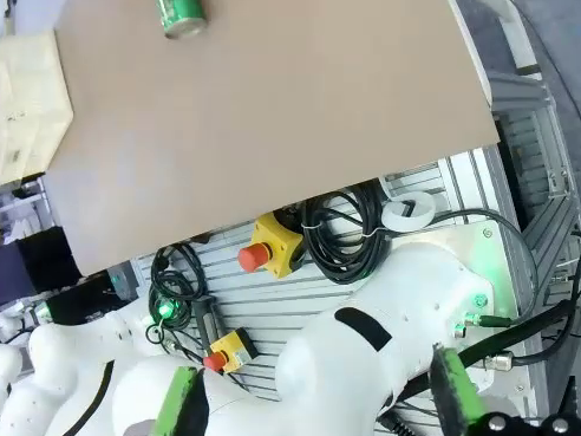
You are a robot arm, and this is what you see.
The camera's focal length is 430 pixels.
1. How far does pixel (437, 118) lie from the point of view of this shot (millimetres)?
It's 331 millimetres away.
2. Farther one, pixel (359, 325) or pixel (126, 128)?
Pixel (126, 128) lies farther out.
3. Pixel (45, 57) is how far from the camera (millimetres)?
About 705 millimetres.
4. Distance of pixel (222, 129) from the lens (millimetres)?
Roughly 484 millimetres.
